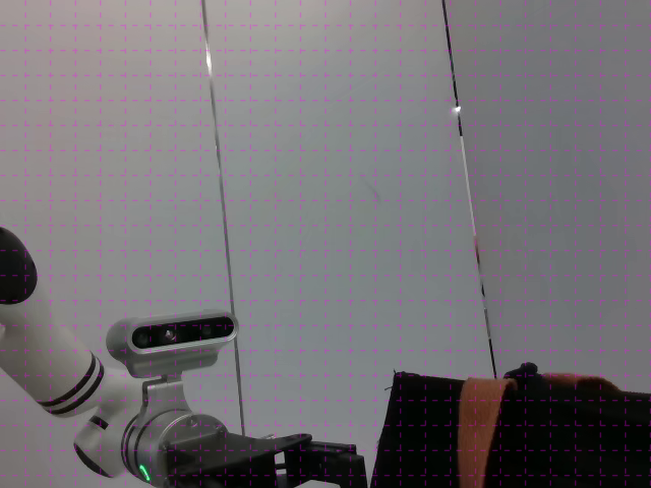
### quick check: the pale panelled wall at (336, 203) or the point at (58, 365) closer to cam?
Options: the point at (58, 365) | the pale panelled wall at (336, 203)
the point at (58, 365)

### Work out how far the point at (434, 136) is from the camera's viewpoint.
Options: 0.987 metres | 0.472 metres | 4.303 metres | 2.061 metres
0.987 metres

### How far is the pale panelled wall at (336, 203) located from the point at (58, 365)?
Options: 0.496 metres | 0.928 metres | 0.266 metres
0.496 metres

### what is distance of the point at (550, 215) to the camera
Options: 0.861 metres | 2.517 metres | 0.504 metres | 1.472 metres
0.861 metres

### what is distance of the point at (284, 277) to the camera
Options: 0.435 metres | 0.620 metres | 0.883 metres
0.883 metres

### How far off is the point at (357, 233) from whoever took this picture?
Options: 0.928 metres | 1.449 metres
0.928 metres

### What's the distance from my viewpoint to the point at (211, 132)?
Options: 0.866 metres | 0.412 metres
0.866 metres

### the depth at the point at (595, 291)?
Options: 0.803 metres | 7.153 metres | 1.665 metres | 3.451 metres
0.803 metres

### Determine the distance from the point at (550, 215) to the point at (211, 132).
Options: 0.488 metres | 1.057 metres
0.488 metres

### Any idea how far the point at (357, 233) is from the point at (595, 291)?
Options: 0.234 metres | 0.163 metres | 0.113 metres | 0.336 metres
0.336 metres

